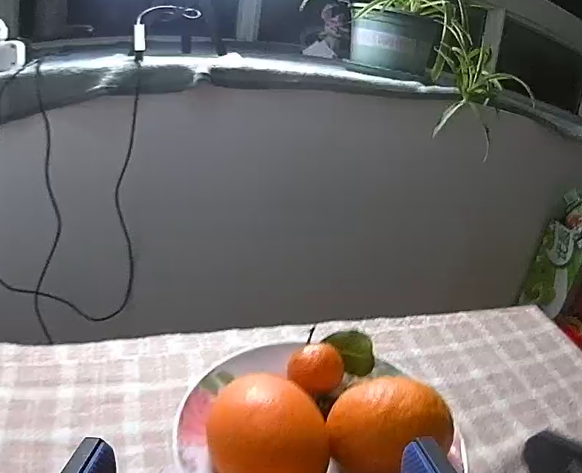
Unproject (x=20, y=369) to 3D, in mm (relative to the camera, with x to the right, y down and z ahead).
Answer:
(-208, 95, 296)

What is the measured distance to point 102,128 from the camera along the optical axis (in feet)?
1.696

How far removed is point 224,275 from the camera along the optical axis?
677 millimetres

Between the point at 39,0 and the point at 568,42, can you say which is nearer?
the point at 39,0

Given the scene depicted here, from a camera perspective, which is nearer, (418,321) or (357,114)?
(418,321)

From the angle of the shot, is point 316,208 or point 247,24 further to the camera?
point 247,24

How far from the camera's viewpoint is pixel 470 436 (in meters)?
0.299

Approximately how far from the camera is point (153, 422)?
277mm

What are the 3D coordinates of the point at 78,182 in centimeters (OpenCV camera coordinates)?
(-26.4, -7.6, 53.1)

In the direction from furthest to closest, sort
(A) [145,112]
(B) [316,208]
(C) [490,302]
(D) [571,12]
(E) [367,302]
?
1. (D) [571,12]
2. (C) [490,302]
3. (E) [367,302]
4. (B) [316,208]
5. (A) [145,112]

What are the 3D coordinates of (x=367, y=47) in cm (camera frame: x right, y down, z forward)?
(12.3, -30.3, 68.0)

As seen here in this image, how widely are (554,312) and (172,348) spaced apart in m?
0.820

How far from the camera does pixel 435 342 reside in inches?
15.90

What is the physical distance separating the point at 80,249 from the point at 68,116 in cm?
18.4

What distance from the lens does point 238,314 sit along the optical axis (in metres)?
0.716

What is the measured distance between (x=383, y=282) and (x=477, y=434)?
19.22 inches

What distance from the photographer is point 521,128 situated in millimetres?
735

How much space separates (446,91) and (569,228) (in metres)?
0.410

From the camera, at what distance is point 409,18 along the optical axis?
0.632m

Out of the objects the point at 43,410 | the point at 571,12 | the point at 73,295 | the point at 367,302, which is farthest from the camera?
the point at 571,12

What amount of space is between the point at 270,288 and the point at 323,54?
0.745m

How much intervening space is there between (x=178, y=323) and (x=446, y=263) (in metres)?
0.491

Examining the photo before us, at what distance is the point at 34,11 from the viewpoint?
1.051m
